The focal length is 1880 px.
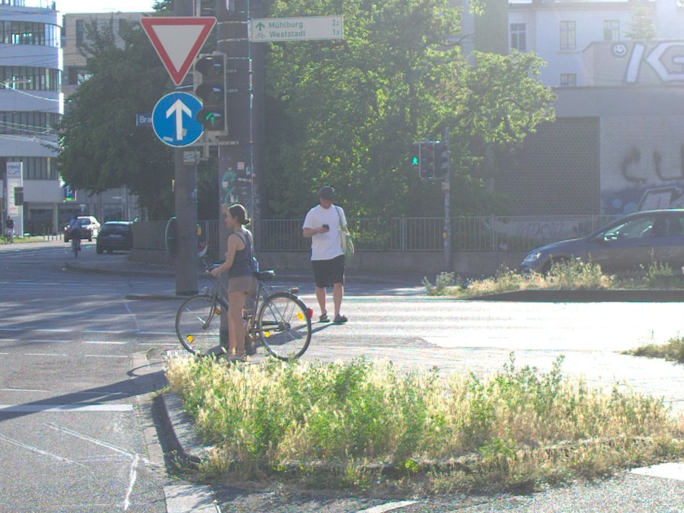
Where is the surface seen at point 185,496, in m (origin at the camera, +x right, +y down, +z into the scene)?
(-0.81, 1.23, 9.69)

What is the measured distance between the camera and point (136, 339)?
72.6 feet

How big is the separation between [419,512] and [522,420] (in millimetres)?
2514

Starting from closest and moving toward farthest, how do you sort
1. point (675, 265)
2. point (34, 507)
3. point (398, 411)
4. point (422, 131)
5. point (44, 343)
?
point (34, 507) → point (398, 411) → point (44, 343) → point (675, 265) → point (422, 131)

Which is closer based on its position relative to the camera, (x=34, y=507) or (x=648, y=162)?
(x=34, y=507)

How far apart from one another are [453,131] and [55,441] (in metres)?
36.3

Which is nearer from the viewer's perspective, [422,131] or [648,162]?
[422,131]

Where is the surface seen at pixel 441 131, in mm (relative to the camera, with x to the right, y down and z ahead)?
(2486, -3122, 47056)

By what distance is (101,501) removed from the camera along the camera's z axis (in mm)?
9488

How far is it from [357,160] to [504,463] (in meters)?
40.8

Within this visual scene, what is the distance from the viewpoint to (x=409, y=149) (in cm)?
4610

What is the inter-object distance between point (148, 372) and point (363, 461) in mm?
7821

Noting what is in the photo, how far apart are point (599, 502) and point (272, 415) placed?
2.04 m

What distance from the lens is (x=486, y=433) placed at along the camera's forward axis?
37.4ft

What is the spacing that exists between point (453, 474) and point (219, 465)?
1324mm

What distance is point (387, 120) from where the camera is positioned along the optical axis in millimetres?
47508

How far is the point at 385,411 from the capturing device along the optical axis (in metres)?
11.1

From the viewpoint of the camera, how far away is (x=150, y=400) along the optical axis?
15120 millimetres

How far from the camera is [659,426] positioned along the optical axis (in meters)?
12.2

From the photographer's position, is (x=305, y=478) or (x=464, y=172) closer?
(x=305, y=478)

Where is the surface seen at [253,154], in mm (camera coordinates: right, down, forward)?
(-2510, -2892, 53417)

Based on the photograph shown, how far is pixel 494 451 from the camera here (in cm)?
1073

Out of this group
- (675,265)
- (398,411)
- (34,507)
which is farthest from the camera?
(675,265)
